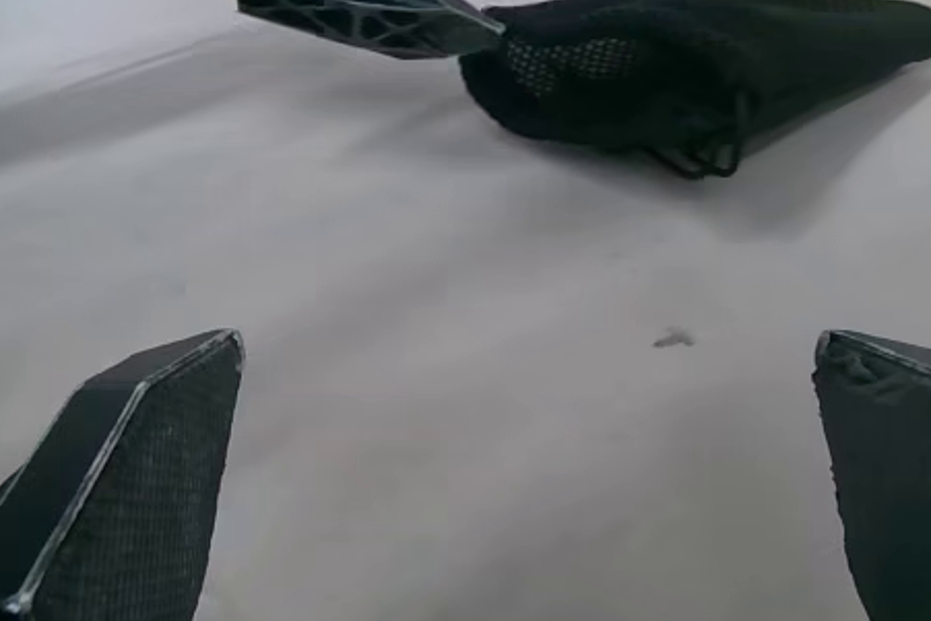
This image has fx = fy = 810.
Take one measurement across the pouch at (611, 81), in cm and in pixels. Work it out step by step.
Real size: about 12.6 cm
Endpoints: (465, 81), (878, 81)
Apparent size = 878 - 465 = 413 px
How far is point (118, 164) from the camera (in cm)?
26.0
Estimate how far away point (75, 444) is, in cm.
6.8
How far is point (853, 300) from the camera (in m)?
0.169
